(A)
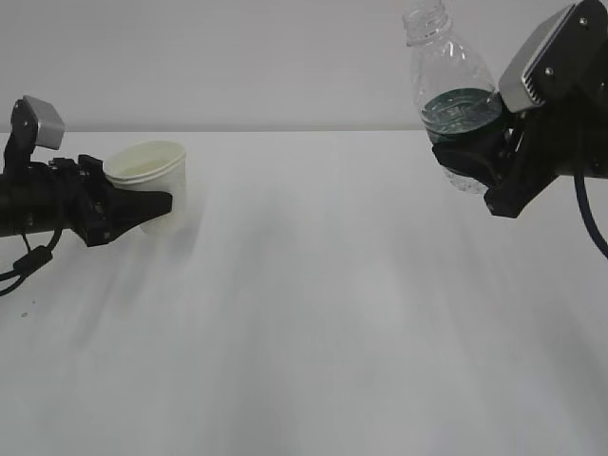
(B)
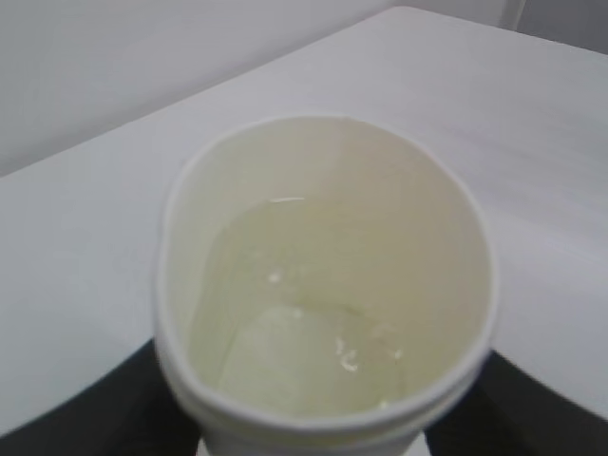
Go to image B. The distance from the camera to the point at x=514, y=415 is 70 mm.
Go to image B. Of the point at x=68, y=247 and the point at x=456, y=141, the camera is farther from the point at x=456, y=141.
